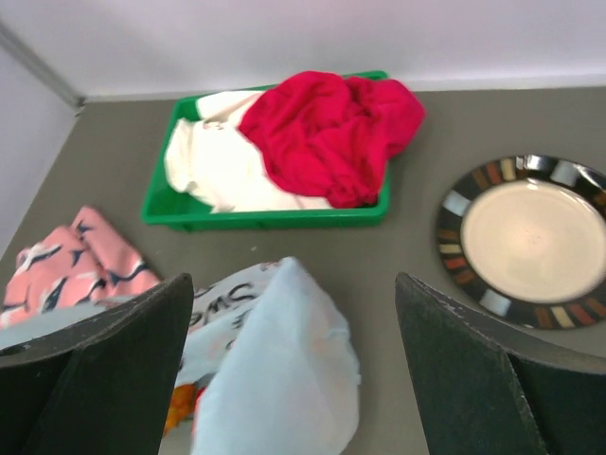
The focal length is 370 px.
Looking at this photo, what's the depth of the plate @ column 535, row 237? I need it in centimeters. 44.8
Need depth of point column 592, row 163 from the camera. I need it in centimeters. 47.6
Find the depth of point column 191, row 399. I need it in centimeters. 46.0
What's the depth of point column 252, row 227 in this frame? I need it in centimeters. 56.0
Of the two, point column 130, row 319 and point column 48, row 277, which one is farther back? point column 48, row 277
camera to point column 282, row 98 distance pls
I need it in centimeters. 57.4
